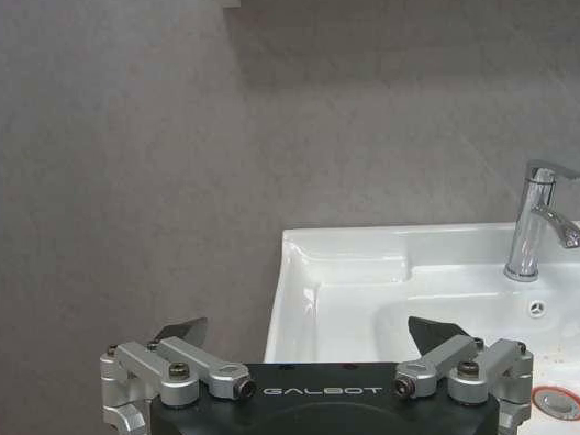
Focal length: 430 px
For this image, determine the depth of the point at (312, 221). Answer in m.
0.770

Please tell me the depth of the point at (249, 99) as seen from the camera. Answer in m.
0.706

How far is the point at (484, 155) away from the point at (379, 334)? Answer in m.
0.344

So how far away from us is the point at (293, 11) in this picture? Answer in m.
0.658

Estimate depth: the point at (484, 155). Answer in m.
0.714

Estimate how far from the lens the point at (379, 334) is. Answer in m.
0.631

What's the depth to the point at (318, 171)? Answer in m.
0.740

